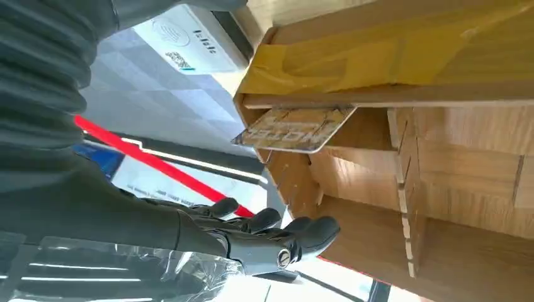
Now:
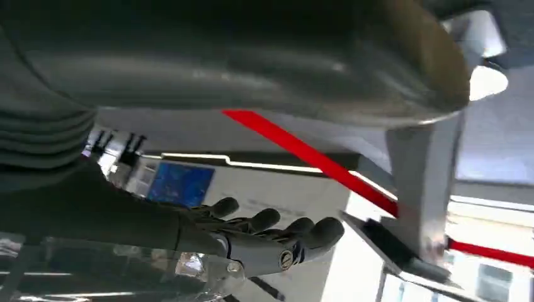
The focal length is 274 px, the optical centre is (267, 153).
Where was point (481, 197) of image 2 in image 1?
hidden
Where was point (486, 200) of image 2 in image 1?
hidden
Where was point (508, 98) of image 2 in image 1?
hidden
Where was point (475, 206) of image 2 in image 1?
hidden
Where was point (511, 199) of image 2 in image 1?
hidden
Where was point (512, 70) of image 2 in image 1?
hidden
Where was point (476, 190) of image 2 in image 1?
hidden
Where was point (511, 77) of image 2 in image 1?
hidden
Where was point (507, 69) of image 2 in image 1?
hidden
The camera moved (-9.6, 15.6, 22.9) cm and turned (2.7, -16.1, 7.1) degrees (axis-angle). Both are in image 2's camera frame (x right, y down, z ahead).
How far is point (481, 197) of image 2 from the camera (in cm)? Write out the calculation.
Match in image 1: hidden, so can't triangulate
Depth by eye ≈ 247.3 cm
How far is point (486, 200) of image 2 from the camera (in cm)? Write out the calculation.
Match in image 1: hidden, so can't triangulate
Depth by eye ≈ 245.0 cm
